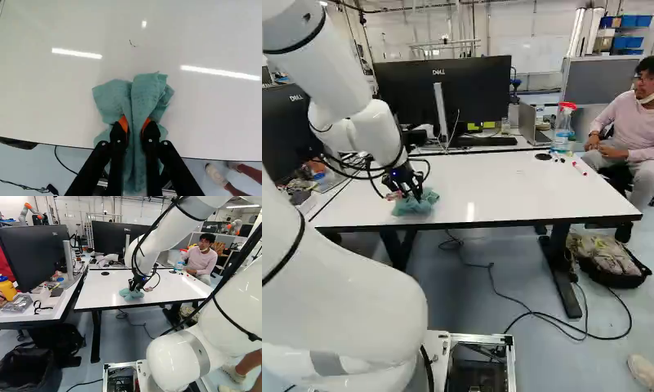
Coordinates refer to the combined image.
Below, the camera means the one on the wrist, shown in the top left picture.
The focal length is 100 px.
- camera to the green towel seen at (145,91) distance pls
Measure in cm.
- 16.5 centimeters
- Give the depth of point (123,121) relative to the camera. Measure in cm.
- 15.3 centimeters
- What depth would a depth sensor at the camera report for point (210,45), in cm?
- 23.4 centimeters
- Is point (224,80) in front of point (104,109), as seen from the camera? Reply YES or NO.
- NO
- Depth to point (64,76), please. Measure in cm.
- 22.5 centimeters
- What distance is point (131,35) from the camera at, in cm?
- 23.4 centimeters
